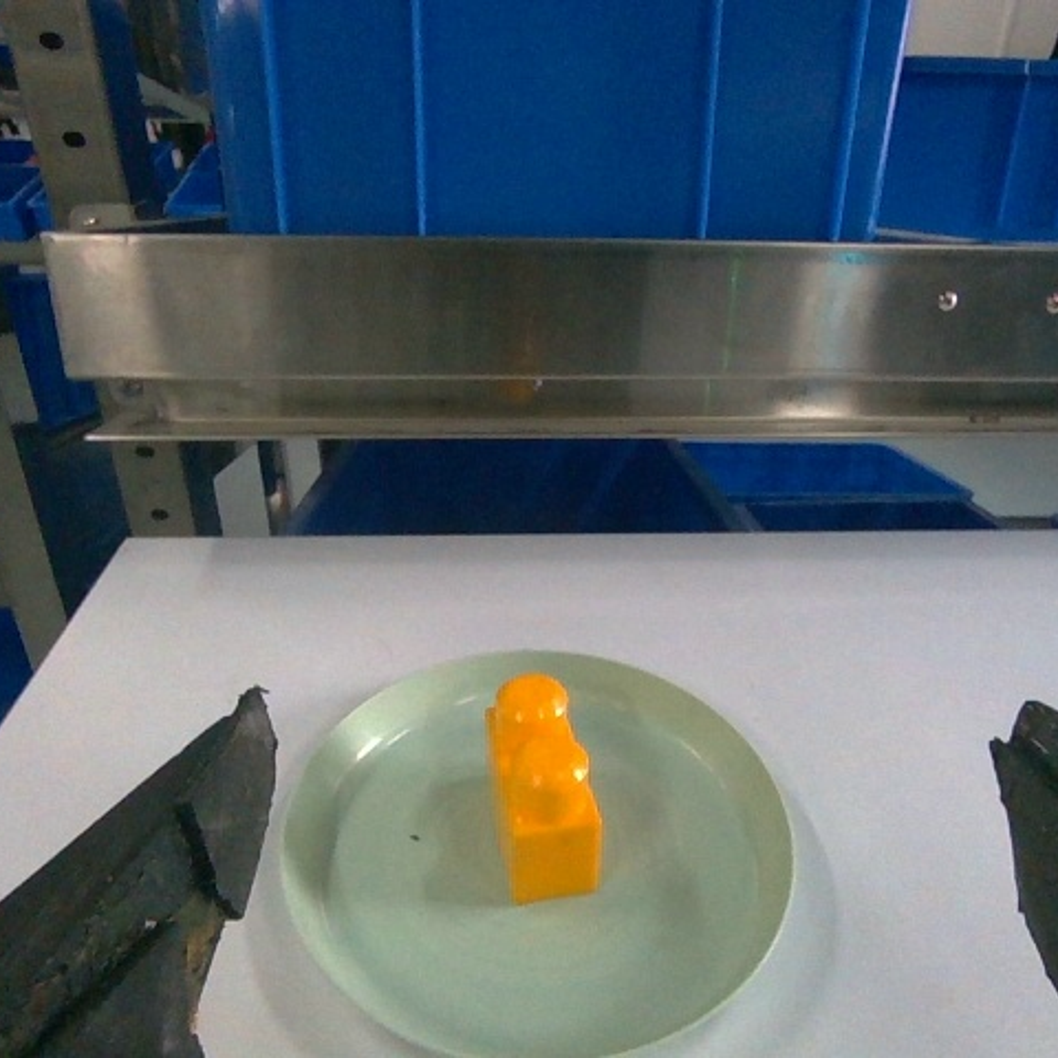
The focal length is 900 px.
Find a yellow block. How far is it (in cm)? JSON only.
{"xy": [545, 785], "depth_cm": 28.3}
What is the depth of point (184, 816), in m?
0.080
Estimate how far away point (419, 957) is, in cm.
28.3
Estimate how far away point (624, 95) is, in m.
0.404
